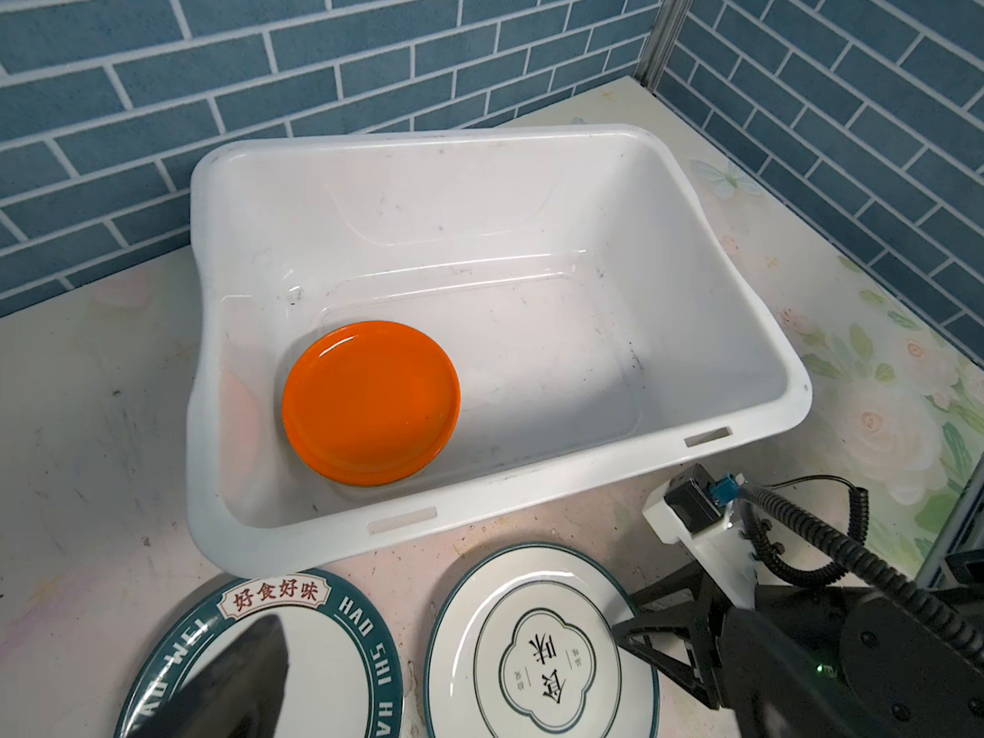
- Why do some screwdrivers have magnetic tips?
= A magnetic tip holds a steel screw in place so it doesn't fall off while you position it.
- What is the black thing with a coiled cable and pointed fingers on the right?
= A robotic gripper
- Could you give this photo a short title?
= Plates around a white tub
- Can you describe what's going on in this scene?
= A white plastic tub with an orange plate inside sits on a floral-patterned surface in a corner with blue brick-patterned walls. Two patterned plates with Chinese characters lie in front of it. A black robotic gripper with a coiled cable reaches in from the right, near one of the plates.
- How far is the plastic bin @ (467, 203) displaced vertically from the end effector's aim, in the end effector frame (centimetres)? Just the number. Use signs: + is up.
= 1.7
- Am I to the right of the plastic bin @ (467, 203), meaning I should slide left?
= yes
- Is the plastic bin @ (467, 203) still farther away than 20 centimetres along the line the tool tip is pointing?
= yes
